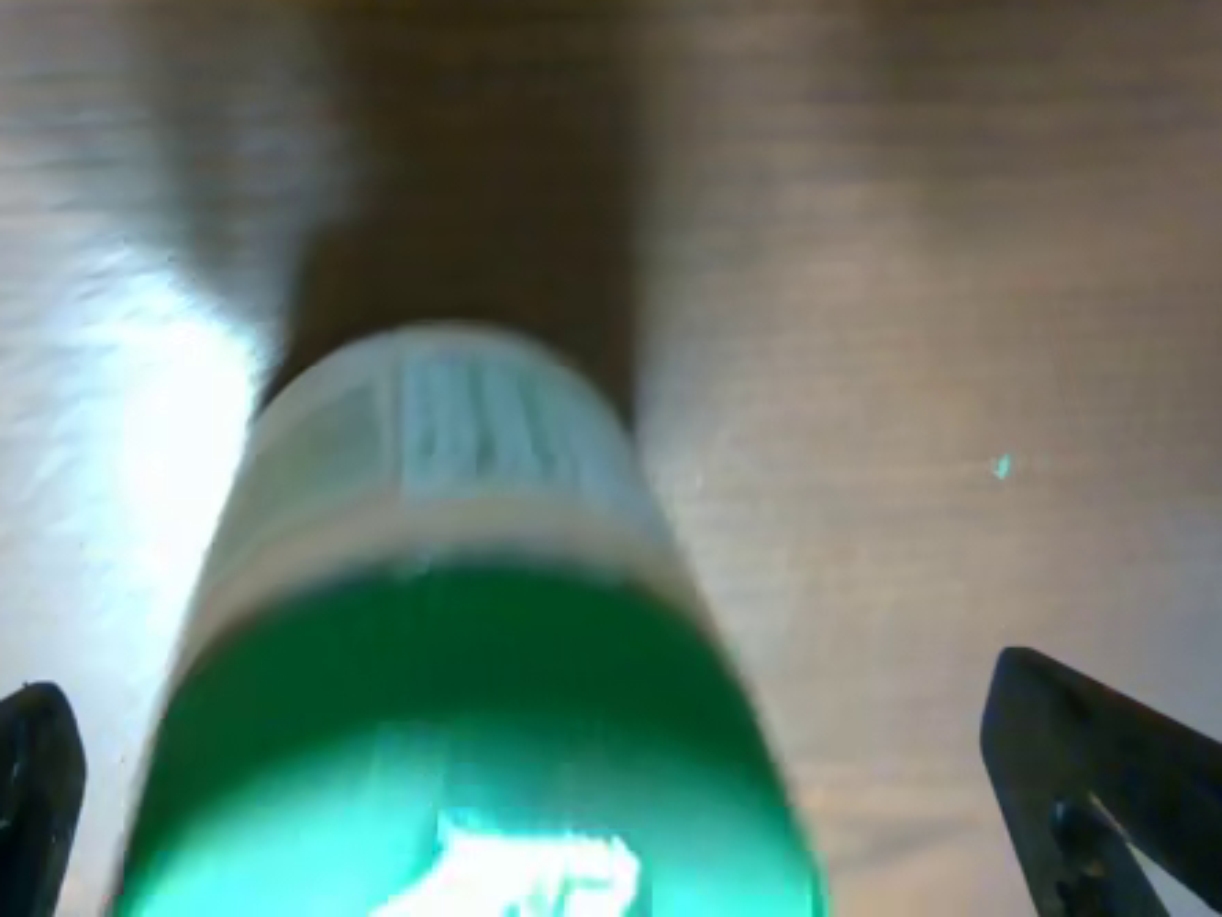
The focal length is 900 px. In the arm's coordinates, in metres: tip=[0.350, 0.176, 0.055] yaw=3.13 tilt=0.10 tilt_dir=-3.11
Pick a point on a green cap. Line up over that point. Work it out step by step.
Green cap: pixel (469, 670)
Where the gripper would land: (476, 469)
Error right in the picture ≈ -0.004 m
Error up in the picture ≈ 0.021 m (measured parallel to the ground, though from here the point appears below the landing spot)
Picture right, in the arm's axes = (cos(yaw), sin(yaw)) = (cos(3.13), sin(3.13)) = (-1.000, 0.012)
Picture up, in the arm's axes = (-sin(yaw), cos(yaw)) = (-0.012, -1.000)
Move = error right × picture right + error up × picture up = -0.004 × (-1.000, 0.012) + 0.021 × (-0.012, -1.000) = (0.004, -0.021) m
Goal = tip + move = (0.350, 0.176) + (0.004, -0.021) = (0.354, 0.155) m
Distance to move = √(0.004² + (-0.021)²) = 0.021 m
Lined up before moving (within 0.02 m)? 0.021 ≥ 0.02, so no
